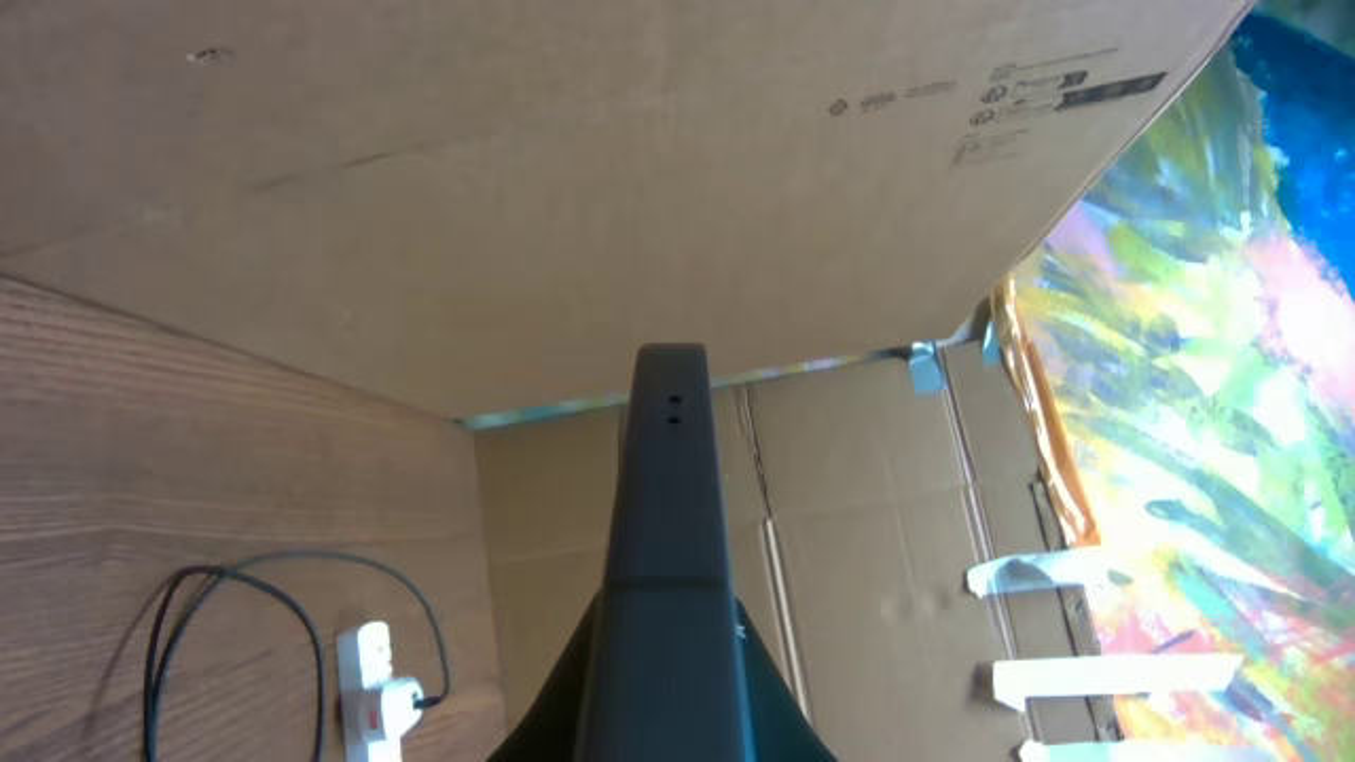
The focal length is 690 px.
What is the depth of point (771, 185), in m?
0.490
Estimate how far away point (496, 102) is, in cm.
35.5
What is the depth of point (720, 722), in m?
0.063
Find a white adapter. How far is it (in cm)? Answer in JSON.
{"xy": [377, 697], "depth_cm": 63.9}
